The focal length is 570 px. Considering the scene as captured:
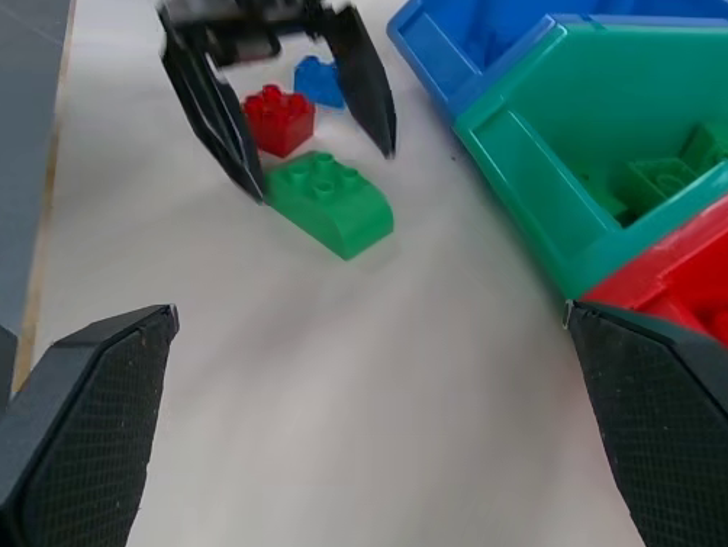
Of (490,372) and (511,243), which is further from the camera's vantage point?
(511,243)

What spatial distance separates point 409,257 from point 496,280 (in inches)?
1.50

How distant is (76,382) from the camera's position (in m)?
0.067

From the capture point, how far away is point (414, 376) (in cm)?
20.5

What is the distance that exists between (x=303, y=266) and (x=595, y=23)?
0.541 ft

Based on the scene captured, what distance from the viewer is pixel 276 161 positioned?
0.284 metres

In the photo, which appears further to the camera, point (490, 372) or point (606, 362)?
point (490, 372)

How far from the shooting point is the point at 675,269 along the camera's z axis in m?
0.179

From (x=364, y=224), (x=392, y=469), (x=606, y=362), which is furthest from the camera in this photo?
(x=364, y=224)

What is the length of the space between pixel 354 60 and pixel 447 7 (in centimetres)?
11.0

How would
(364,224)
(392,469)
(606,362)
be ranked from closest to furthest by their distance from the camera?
1. (606,362)
2. (392,469)
3. (364,224)

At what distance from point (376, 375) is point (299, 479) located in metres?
0.047

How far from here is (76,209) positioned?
248 mm

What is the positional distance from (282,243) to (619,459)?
184 mm

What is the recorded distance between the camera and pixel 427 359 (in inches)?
8.34

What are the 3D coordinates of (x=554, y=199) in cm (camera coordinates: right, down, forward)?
(7.4, -2.9, 22.6)

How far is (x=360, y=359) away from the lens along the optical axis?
0.209 m

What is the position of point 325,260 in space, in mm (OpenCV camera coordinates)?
(-16, -6, 244)

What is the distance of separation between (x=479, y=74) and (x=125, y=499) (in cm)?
25.1

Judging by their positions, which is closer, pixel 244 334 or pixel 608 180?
pixel 244 334

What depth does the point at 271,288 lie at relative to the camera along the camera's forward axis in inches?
9.05

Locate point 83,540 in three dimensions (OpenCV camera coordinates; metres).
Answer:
(-0.032, 0.031, 0.064)

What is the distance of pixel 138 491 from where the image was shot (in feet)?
0.270
